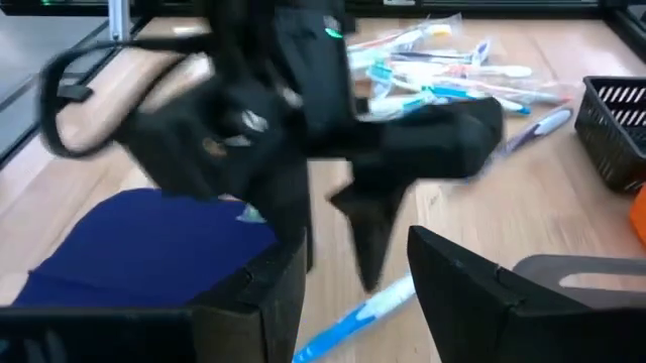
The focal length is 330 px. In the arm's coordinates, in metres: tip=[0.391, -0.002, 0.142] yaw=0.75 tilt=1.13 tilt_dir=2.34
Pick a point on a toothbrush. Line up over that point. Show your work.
Toothbrush: at (382, 304)
Where the gripper would land: (351, 361)
Error right in the image ≈ 0.023 m
Error up in the image ≈ 0.036 m
Image right, in the arm's axes = (cos(yaw), sin(yaw)) = (cos(0.75), sin(0.75)) = (0.732, 0.682)
Image up, in the arm's axes = (-sin(yaw), cos(yaw)) = (-0.682, 0.732)
Move = error right × image right + error up × image up = 0.023 × (0.732, 0.682) + 0.036 × (-0.682, 0.732) = (-0.008, 0.042) m
Target = tip + move = (0.391, -0.002) + (-0.008, 0.042) = (0.383, 0.040) m
Length of the move = √((-0.008)² + 0.042²) = 0.043 m
Lined up before the move (within 0.02 m)? 0.043 ≥ 0.02, so no
